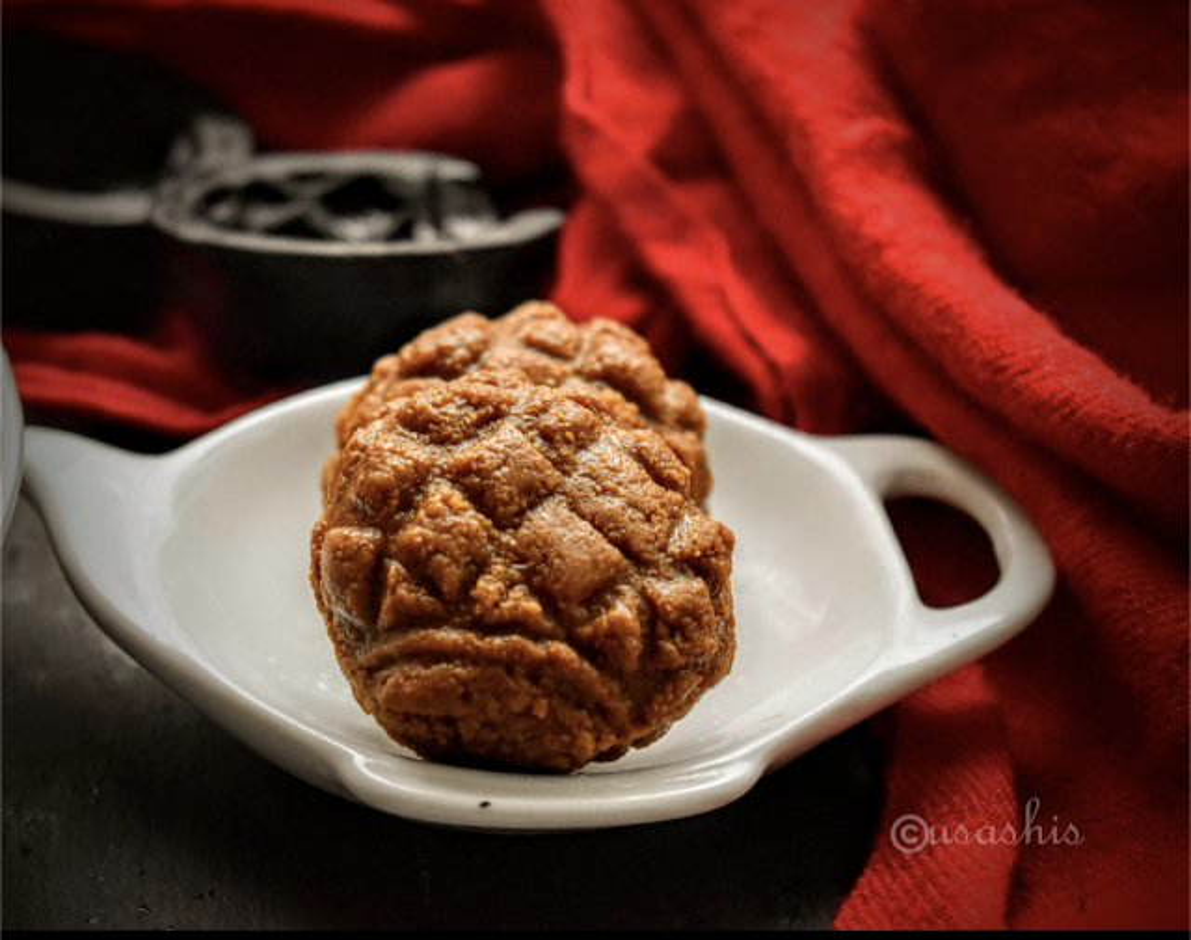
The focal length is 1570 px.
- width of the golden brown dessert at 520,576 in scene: 0.049 m.
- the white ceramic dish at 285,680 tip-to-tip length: 0.124 m.
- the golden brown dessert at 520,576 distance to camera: 0.177 m.
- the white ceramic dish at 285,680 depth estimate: 0.196 m.
